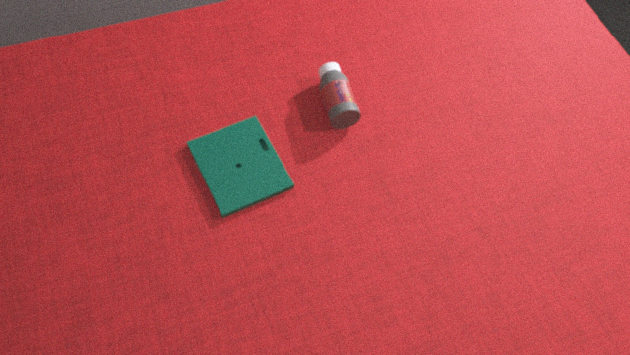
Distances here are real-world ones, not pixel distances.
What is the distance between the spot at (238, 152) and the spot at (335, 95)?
about 148 mm

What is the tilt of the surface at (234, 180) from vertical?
about 90°

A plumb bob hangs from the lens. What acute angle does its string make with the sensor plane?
about 60°

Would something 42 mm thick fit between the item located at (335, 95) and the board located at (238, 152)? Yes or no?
yes

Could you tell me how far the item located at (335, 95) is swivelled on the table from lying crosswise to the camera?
about 75°

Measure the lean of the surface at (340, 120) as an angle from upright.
about 0°

